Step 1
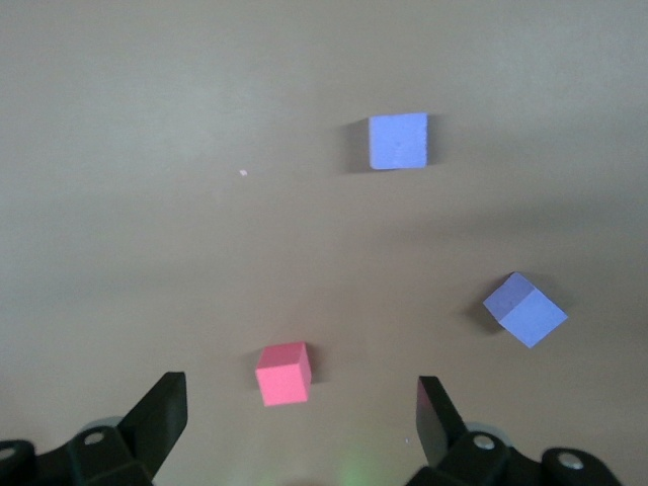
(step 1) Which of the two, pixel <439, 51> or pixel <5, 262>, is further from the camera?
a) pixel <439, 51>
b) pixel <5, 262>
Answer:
b) pixel <5, 262>
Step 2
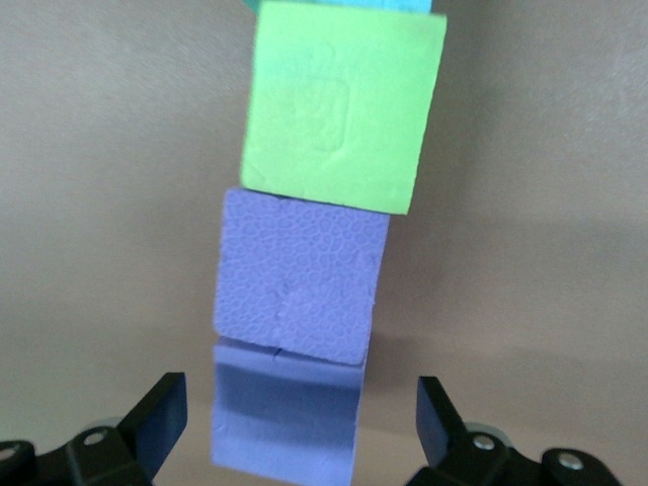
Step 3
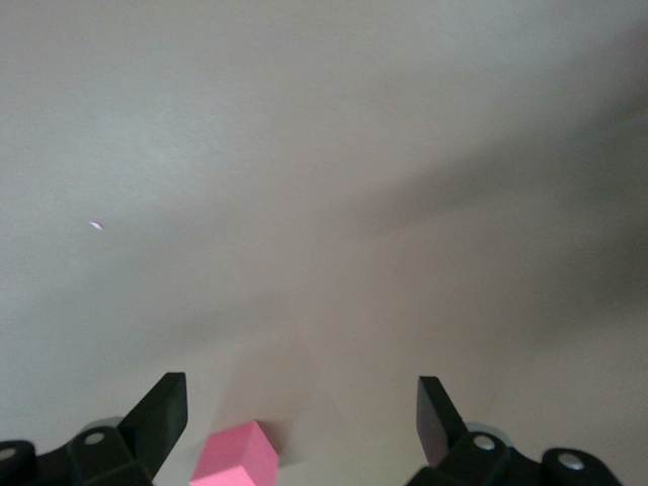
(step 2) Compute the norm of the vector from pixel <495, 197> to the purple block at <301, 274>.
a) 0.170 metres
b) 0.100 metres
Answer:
b) 0.100 metres
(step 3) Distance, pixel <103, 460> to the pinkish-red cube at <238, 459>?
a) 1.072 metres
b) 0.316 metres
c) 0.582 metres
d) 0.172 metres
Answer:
b) 0.316 metres
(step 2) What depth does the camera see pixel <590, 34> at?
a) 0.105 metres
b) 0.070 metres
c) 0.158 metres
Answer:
c) 0.158 metres
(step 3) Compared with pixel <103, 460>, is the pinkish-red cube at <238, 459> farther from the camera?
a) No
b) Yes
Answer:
b) Yes
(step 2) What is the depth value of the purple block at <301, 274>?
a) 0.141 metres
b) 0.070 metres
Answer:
a) 0.141 metres
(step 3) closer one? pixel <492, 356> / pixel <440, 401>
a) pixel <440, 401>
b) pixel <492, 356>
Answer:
a) pixel <440, 401>
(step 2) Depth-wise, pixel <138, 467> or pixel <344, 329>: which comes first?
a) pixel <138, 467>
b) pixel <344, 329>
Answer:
a) pixel <138, 467>
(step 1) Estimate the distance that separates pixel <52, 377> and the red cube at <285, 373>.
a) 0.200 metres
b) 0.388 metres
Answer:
b) 0.388 metres
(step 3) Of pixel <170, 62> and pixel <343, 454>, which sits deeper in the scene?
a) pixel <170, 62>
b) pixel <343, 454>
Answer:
b) pixel <343, 454>
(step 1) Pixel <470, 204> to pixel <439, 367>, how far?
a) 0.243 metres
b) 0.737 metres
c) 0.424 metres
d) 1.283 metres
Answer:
a) 0.243 metres
